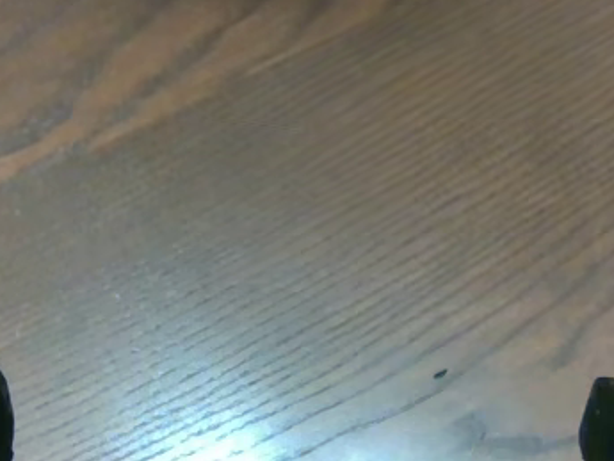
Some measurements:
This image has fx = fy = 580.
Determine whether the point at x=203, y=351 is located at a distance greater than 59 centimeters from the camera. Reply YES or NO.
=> NO
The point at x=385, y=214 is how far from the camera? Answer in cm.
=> 25.6 centimeters
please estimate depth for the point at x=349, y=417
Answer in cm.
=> 26.6 centimeters
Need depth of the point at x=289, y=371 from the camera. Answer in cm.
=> 26.2 centimeters
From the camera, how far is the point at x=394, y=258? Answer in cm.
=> 25.8 centimeters
